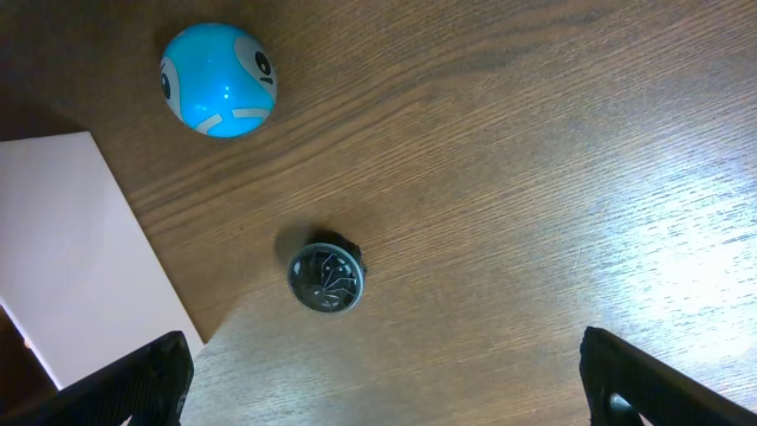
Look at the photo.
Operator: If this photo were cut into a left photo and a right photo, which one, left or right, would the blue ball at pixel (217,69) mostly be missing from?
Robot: right
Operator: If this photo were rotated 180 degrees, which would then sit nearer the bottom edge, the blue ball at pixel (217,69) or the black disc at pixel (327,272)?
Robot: the blue ball
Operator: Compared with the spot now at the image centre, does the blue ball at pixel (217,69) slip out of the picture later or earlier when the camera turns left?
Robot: later
